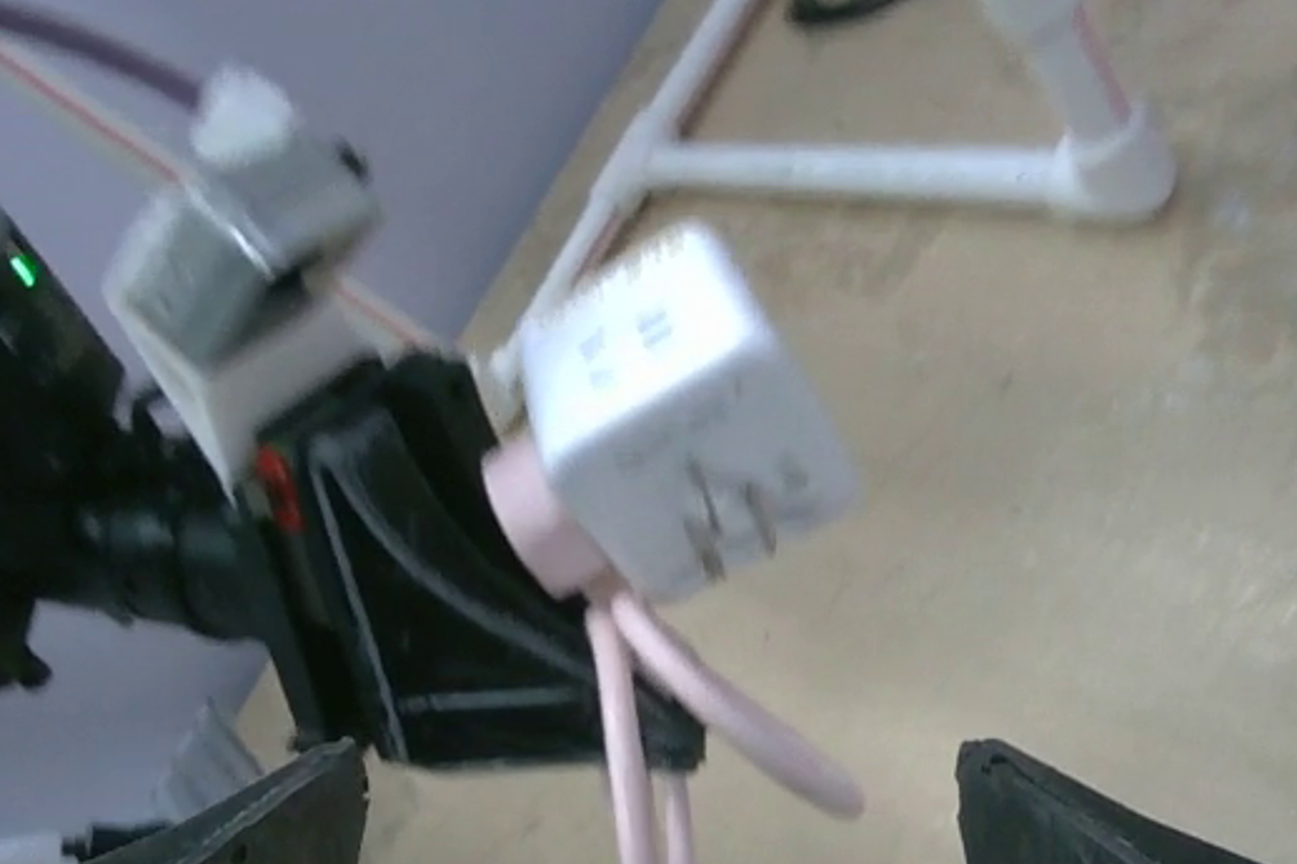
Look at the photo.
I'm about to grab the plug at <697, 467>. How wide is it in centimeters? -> 5.4 centimetres
